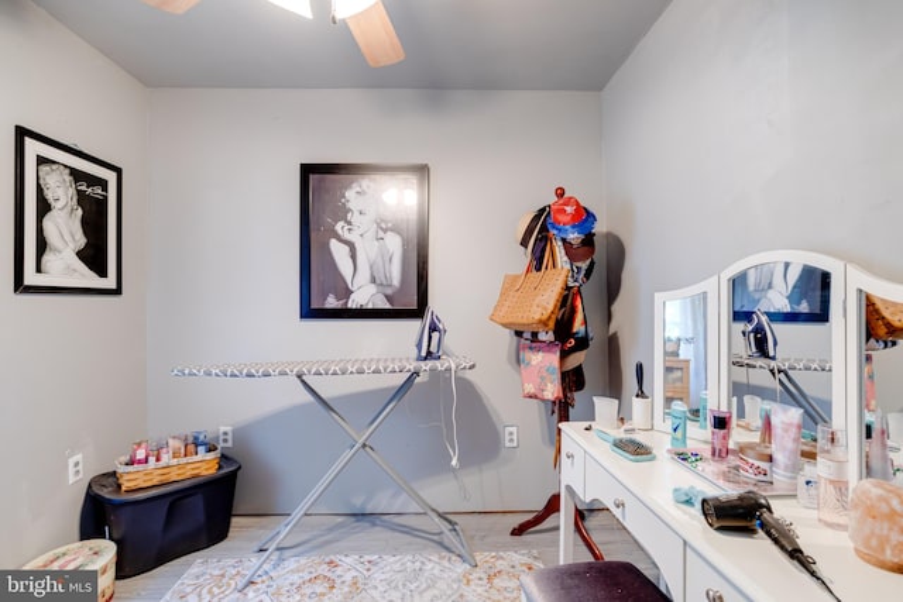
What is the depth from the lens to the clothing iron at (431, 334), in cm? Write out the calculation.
Opposite edges: (430, 307), (422, 361)
Actual span parallel to the image plane ≈ 24.3 cm
Apparent span = √((430 - 422)² + (361 - 307)²) = 55 px
Focal length ≈ 380 px
Distance from the camera = focal length × actual span / apparent span = 380 × 24.3 / 55 = 167.9 cm
